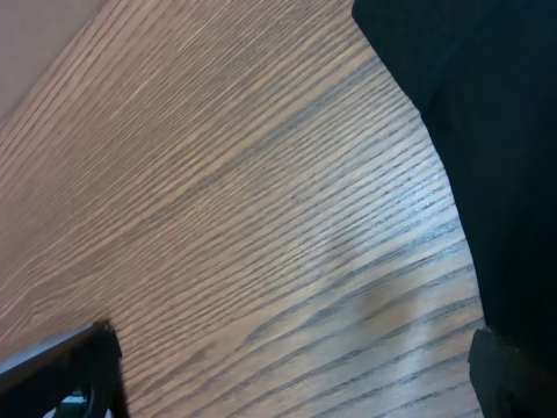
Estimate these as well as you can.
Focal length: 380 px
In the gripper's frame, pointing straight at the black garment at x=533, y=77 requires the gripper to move up.
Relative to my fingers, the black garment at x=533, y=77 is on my right.
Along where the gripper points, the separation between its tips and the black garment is 8.3 centimeters.
